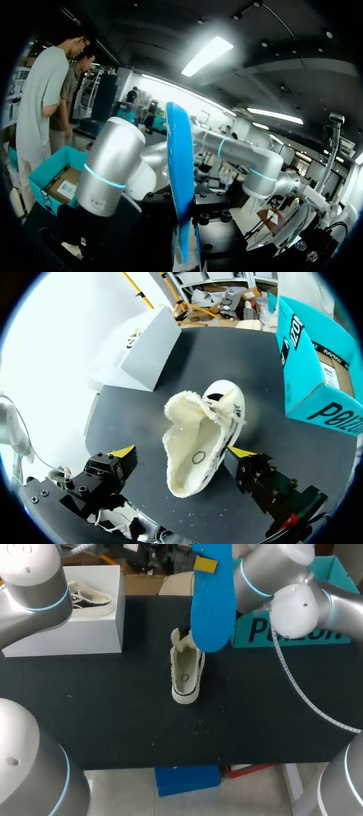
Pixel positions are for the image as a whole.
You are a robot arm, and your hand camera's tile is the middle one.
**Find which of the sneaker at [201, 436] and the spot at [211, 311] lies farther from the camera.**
spot at [211, 311]

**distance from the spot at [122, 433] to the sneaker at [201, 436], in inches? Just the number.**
11.9

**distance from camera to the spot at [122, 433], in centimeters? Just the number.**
37.3

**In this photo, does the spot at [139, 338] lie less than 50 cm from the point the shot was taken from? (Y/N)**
Y.

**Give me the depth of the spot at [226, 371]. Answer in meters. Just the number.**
0.290

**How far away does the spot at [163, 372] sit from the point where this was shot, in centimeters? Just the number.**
38.2

